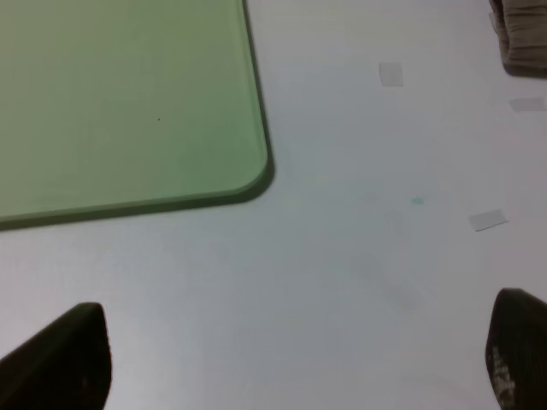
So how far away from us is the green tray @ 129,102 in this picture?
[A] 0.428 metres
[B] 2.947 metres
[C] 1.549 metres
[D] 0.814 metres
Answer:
A
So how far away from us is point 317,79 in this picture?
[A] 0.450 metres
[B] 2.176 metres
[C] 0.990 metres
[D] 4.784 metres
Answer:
A
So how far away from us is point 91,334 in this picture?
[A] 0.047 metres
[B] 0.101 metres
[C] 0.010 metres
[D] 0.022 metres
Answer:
B
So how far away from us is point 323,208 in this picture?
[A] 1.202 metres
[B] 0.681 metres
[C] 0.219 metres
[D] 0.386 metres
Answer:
D
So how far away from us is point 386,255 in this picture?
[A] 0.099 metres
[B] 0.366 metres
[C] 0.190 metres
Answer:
B
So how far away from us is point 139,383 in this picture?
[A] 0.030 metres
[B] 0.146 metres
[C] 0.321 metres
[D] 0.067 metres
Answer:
C
